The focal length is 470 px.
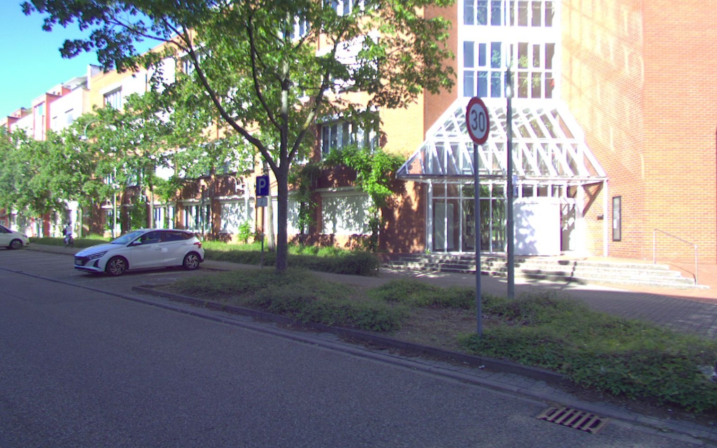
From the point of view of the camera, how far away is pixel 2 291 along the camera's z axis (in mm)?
10864

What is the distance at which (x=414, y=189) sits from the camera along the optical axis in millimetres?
20233

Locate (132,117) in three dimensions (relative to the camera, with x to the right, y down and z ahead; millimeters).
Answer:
(-12227, -5559, 24946)

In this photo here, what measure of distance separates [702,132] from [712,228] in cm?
328

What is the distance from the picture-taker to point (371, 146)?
22.2 metres

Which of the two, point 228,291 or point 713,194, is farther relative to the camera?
point 713,194

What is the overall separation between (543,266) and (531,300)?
6.80 m

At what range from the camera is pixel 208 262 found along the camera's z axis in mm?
19718

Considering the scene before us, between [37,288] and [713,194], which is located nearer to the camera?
[37,288]

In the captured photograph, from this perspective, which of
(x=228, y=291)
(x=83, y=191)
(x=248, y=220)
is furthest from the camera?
(x=83, y=191)

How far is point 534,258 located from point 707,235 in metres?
6.13

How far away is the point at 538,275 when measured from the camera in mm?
15563

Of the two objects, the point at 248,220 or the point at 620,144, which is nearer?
the point at 620,144

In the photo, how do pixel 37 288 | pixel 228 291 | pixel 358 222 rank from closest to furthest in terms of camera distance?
pixel 228 291 → pixel 37 288 → pixel 358 222

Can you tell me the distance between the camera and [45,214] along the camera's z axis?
1689 inches

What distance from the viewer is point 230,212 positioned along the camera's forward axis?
96.8 ft

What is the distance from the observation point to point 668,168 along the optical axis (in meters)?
16.9

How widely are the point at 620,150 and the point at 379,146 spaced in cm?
911

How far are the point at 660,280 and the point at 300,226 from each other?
15065 millimetres

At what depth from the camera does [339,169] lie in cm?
2330

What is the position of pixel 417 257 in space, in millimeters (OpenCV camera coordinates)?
(2409, 1356, 19578)

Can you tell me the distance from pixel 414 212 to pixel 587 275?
7388mm

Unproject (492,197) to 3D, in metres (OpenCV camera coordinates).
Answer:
(5.69, -1.10, 20.39)
